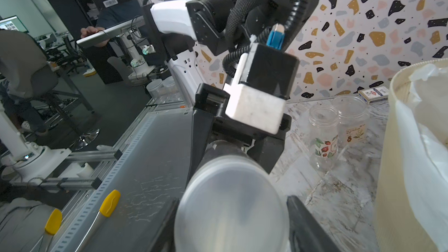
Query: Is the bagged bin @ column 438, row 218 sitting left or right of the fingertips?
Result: right
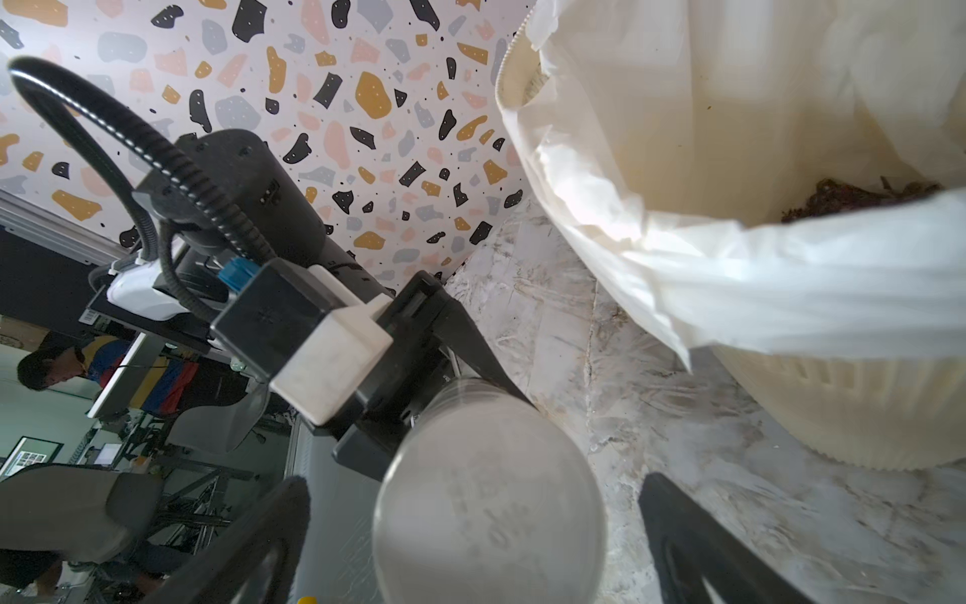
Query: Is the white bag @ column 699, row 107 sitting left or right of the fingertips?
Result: right
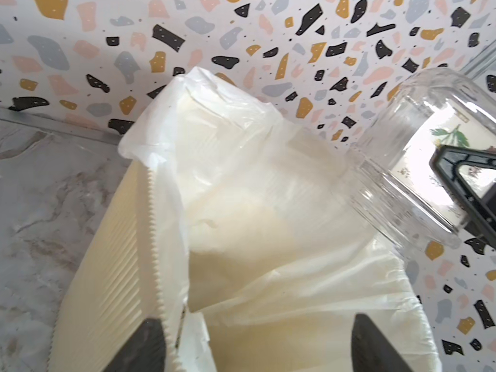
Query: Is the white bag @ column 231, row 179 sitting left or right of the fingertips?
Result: left
